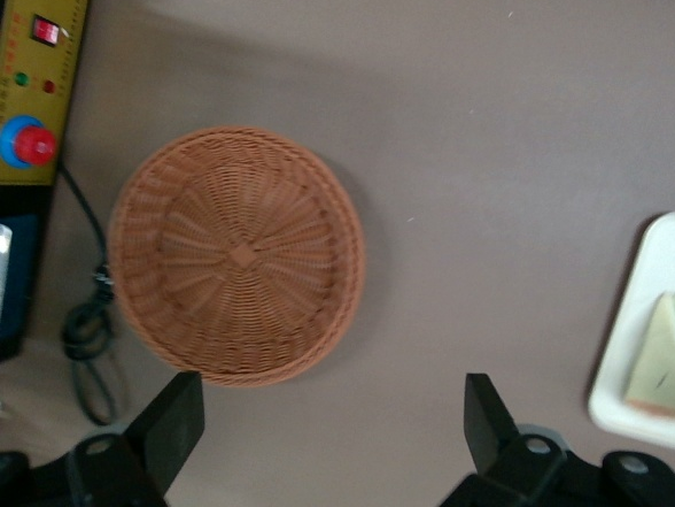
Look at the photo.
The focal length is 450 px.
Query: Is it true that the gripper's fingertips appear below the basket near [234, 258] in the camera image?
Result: Yes.
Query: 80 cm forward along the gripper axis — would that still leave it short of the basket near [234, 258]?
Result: No.
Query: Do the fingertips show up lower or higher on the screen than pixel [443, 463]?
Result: Higher.
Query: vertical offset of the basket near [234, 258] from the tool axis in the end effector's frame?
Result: Down: 3.4 cm.
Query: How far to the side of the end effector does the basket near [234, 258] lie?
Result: Left: 14.8 cm.
